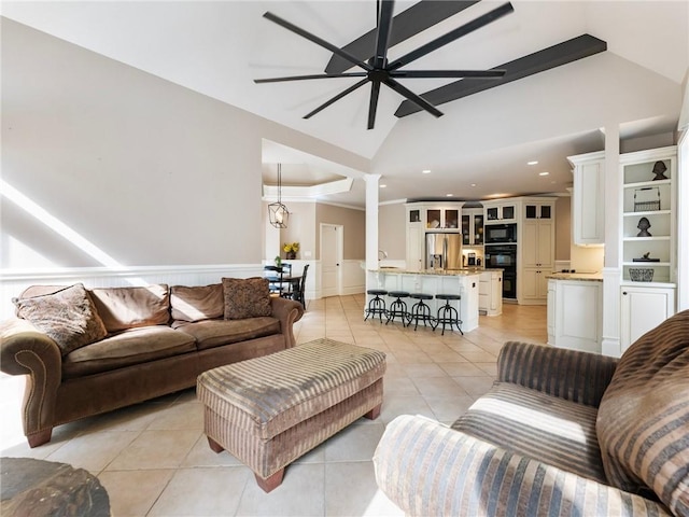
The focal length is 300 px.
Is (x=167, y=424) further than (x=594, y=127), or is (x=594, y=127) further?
(x=594, y=127)

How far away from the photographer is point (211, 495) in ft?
4.94

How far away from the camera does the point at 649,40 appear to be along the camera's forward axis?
291cm

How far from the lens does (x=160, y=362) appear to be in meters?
2.41

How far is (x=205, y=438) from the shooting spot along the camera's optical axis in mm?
1985

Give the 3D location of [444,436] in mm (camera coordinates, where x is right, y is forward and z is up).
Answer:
(305, 912, -545)

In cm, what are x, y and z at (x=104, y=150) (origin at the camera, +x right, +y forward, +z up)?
(-237, 295, 107)

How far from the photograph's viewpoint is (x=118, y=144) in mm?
3031

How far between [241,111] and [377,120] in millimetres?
2246

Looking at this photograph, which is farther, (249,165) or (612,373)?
(249,165)

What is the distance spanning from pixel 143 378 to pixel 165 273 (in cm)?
139

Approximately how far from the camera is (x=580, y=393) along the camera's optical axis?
1.52 m

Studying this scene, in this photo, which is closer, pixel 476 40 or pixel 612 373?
pixel 612 373

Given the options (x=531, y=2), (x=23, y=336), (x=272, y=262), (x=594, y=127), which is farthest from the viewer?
(x=272, y=262)

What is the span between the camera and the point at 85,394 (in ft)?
6.71

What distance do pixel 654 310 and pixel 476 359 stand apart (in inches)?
75.9

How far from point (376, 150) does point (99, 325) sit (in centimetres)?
498

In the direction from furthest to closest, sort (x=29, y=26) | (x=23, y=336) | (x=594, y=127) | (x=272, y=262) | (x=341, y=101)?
(x=272, y=262)
(x=341, y=101)
(x=594, y=127)
(x=29, y=26)
(x=23, y=336)

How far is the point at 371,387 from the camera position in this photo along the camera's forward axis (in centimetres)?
214

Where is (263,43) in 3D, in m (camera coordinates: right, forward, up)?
(-0.93, 3.40, 2.45)

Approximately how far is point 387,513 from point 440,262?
7012 mm

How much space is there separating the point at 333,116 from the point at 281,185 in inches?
143

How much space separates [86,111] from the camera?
9.32 ft
